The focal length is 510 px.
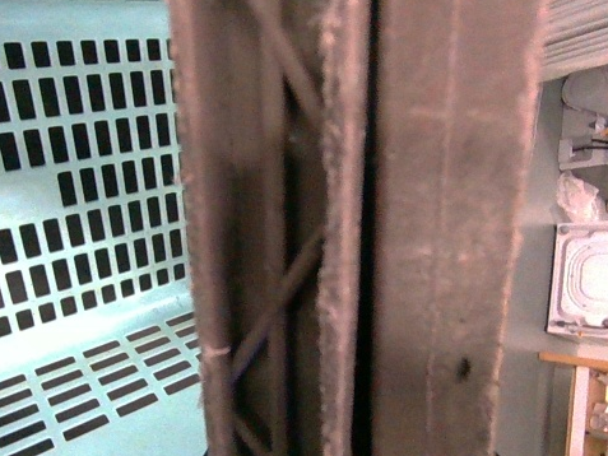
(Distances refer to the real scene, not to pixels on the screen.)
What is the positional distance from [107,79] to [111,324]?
156 mm

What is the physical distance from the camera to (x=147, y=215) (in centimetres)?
33.0

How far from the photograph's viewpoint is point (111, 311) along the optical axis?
331 millimetres

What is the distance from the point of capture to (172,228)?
0.343 metres

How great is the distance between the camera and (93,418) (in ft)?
0.873

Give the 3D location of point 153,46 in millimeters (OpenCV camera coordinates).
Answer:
(-91, -110, 309)

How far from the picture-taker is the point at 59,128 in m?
0.285

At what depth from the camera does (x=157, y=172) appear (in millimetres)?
327

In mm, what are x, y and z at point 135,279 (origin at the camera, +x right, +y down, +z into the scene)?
(-114, 35, 338)

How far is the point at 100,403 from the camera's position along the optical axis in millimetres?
278

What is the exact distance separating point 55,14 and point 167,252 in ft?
0.516

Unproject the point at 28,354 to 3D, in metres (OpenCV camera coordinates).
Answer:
(-0.171, 0.078, 0.303)

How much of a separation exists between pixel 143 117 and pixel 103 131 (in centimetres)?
2.6

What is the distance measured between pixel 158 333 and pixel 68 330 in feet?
0.190

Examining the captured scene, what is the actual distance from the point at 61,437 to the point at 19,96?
0.182 metres

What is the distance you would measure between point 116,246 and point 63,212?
0.041 meters

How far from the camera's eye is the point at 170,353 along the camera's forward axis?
322mm

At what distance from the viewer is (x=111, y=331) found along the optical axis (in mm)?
334
